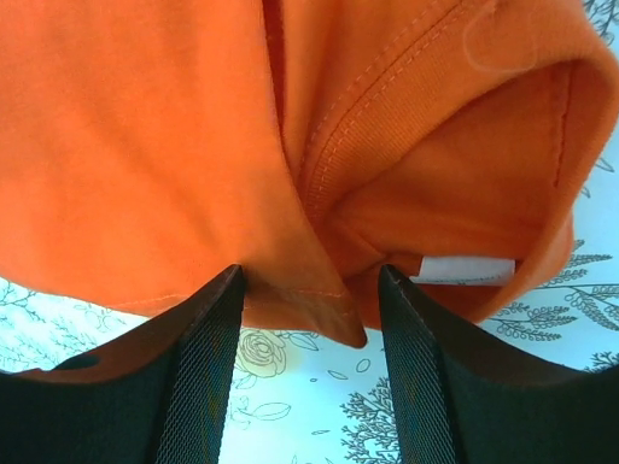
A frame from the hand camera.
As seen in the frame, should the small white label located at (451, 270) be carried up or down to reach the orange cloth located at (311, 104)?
up

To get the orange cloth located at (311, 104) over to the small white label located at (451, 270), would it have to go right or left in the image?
right

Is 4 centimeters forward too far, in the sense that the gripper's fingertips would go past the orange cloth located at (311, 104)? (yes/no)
Yes

